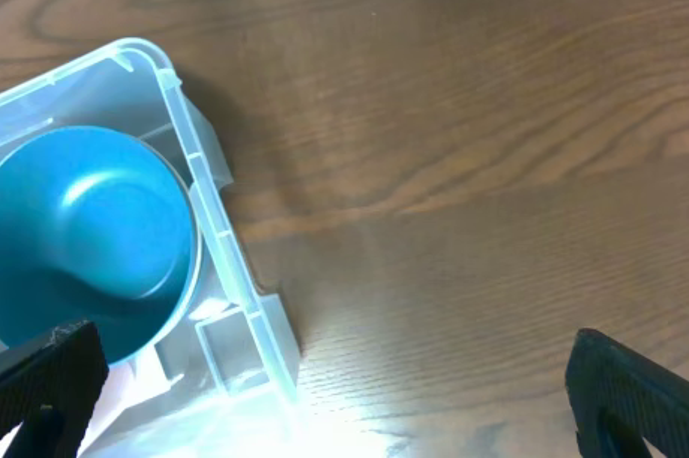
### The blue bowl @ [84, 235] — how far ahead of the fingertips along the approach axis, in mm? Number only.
270

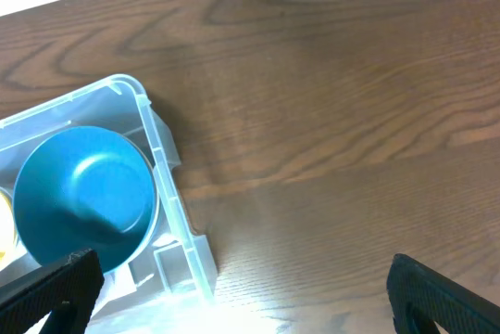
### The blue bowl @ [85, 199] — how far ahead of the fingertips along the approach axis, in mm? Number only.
268

